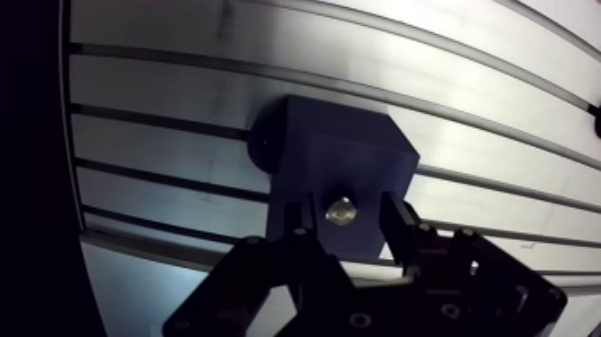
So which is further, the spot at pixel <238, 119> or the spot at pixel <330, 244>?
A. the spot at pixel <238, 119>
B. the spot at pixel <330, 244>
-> A.
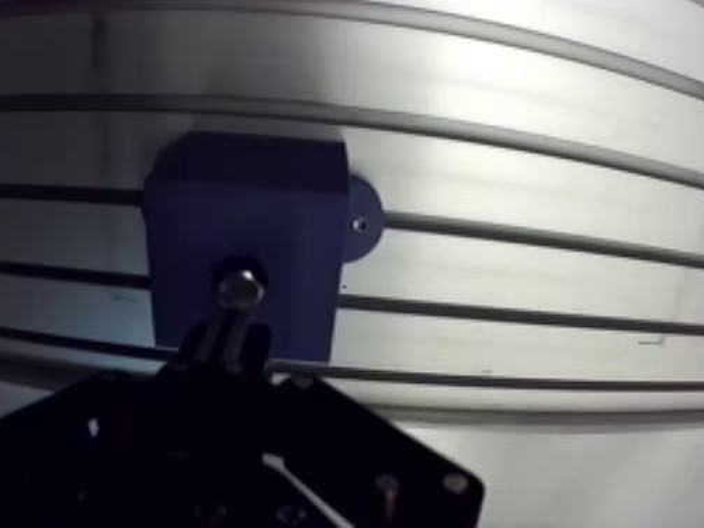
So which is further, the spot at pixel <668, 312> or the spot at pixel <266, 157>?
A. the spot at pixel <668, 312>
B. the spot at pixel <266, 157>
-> A.
